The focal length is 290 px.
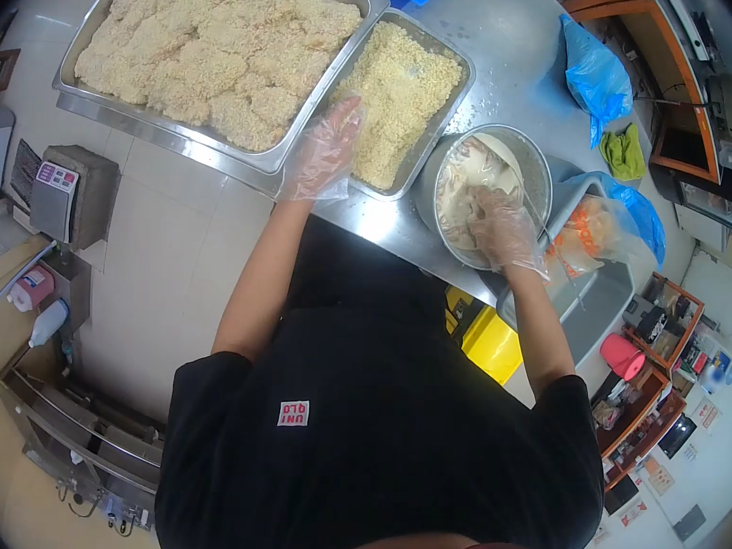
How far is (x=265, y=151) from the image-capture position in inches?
13.88

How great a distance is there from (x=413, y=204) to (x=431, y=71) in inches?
10.02

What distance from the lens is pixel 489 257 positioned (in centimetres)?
42.1

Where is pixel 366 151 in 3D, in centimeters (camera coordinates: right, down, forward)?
(0.1, -20.6, 46.0)

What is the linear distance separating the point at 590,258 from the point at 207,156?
787mm

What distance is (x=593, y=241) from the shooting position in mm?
488

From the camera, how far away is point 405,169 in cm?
47.5

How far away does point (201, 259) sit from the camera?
1385 millimetres

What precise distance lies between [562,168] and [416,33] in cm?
46.0

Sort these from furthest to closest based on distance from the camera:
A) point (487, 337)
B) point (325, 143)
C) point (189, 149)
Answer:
point (487, 337) > point (189, 149) > point (325, 143)

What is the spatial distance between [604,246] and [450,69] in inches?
19.23

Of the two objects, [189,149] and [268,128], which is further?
[189,149]

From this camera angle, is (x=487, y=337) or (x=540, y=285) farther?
(x=487, y=337)

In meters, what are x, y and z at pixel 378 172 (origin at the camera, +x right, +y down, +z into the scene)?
(0.020, -0.171, 0.471)

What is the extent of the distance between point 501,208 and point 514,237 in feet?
0.161

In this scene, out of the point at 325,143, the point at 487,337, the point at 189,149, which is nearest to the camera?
the point at 325,143

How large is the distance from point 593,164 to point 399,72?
565 millimetres

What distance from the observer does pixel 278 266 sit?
35.6 cm

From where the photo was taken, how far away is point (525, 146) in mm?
403

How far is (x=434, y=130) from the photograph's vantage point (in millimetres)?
438

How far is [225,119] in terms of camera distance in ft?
1.083

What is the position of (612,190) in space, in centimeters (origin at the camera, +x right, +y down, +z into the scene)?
(52.7, -18.3, 44.2)
